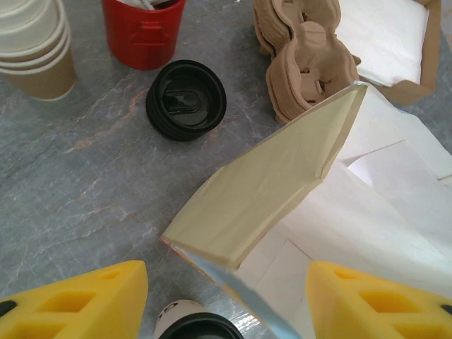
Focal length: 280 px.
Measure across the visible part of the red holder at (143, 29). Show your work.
Actual size: about 8.7 cm
Edge pixels: (106, 35), (177, 35)
Size in pixels = 177 - 106 = 71 px
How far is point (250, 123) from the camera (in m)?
0.408
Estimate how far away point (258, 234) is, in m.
0.103
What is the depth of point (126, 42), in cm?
31.6
